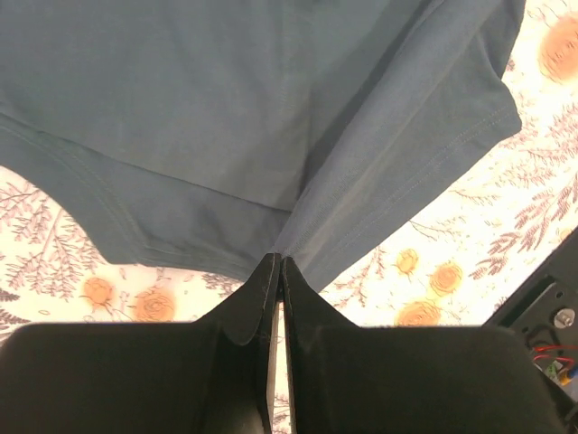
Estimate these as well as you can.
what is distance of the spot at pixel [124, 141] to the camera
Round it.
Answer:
Around 21 cm.
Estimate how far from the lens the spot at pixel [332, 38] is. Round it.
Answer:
Approximately 21 cm.
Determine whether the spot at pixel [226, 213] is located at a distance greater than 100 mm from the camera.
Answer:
yes
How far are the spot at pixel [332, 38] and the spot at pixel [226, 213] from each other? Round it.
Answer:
About 13 cm, straight-line.
